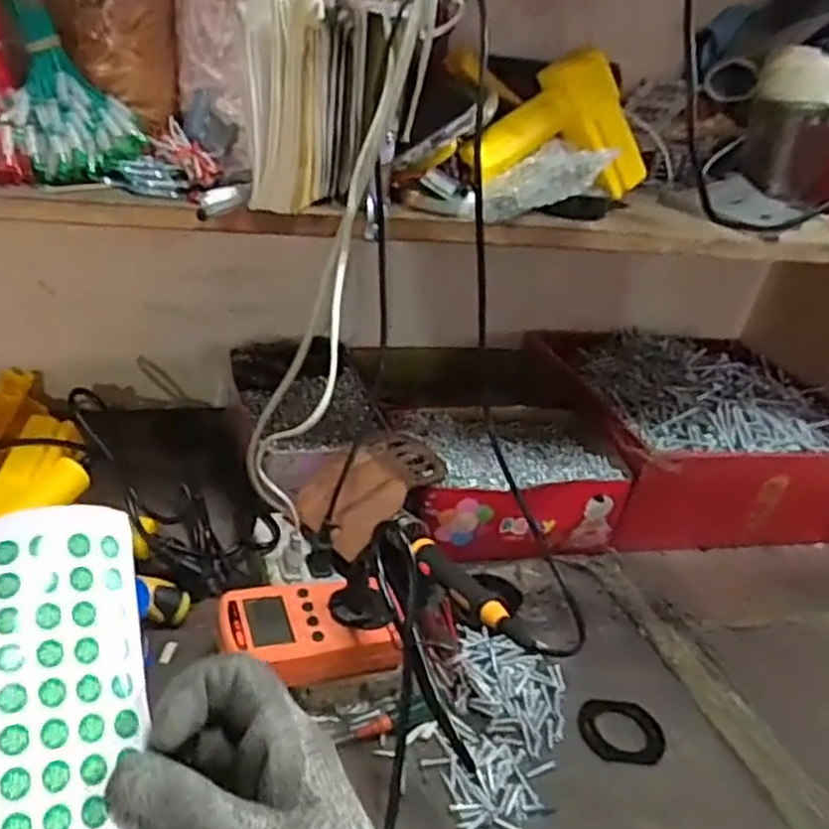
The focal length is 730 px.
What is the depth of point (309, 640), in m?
0.493
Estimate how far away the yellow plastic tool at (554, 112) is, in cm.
57.2
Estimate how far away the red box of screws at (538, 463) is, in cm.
71.8
